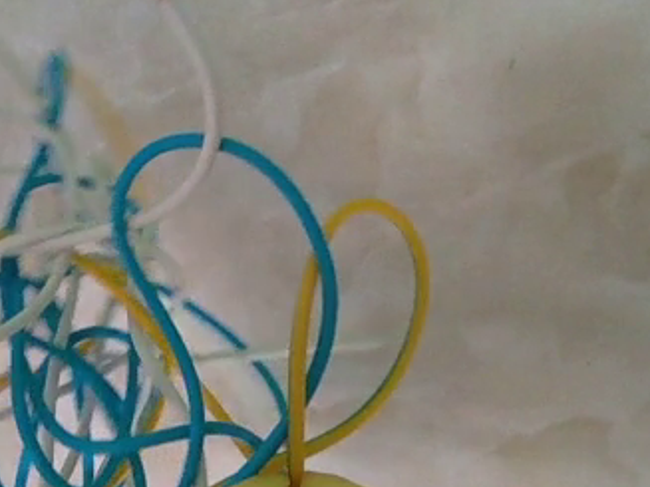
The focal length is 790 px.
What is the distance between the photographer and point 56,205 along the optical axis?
20.2 centimetres

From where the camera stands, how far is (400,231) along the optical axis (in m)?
0.142

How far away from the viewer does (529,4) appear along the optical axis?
129 mm

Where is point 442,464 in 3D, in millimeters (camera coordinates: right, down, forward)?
(20, 38, 136)

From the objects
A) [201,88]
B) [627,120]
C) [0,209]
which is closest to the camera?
[627,120]

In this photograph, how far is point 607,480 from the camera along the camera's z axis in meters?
0.119

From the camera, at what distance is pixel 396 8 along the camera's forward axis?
144 millimetres

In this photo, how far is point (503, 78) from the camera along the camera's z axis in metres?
0.131

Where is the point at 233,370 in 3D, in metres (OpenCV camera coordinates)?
(-0.019, 0.027, 0.165)

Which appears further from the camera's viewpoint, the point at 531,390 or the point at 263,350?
the point at 263,350

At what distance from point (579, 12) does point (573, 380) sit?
5.7 centimetres

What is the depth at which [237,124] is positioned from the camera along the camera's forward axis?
167mm

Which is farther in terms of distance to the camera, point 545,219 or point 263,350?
point 263,350

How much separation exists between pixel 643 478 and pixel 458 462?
0.030 m

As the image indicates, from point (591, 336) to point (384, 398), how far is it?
3.8 cm

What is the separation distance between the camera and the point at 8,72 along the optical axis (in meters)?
0.220

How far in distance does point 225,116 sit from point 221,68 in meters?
0.011
